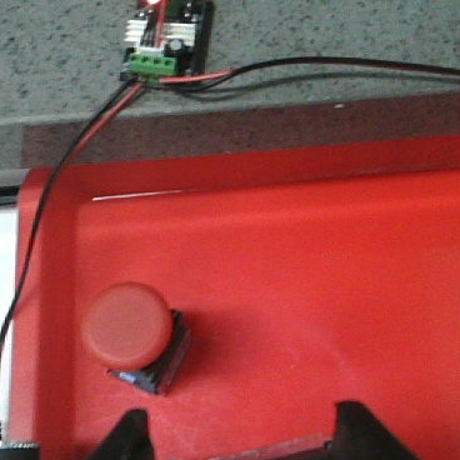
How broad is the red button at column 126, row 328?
37 mm.

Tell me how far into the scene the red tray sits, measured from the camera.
340 mm.

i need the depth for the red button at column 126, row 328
259 mm.

